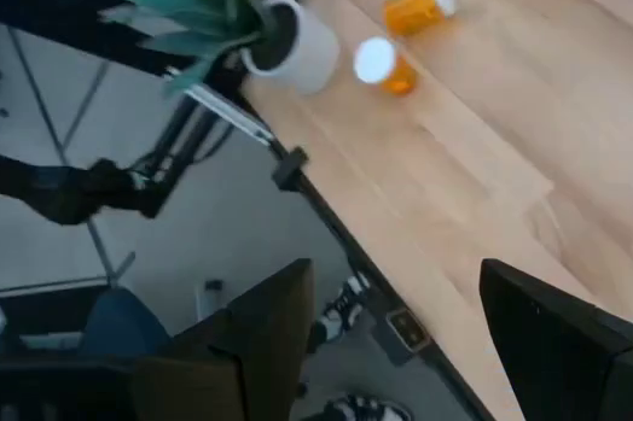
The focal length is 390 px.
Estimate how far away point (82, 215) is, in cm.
57.0
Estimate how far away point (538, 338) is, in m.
0.078
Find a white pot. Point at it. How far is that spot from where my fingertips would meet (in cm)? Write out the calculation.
Where the fingertips would meet: at (401, 273), depth ≈ 10.9 cm
White pot: at (303, 70), depth ≈ 46.4 cm
Ahead = object depth - fingertip depth = 46.4 - 10.9 = 35.5 cm
Right of the fingertips ≈ -8.0 cm
Down from the fingertips ≈ -17.9 cm
Total distance = sqrt(ahead^2 + right^2 + down^2) = sqrt(35.5^2 + (-8.0)^2 + (-17.9)^2) = 40.6 cm
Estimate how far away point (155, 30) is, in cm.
41.8
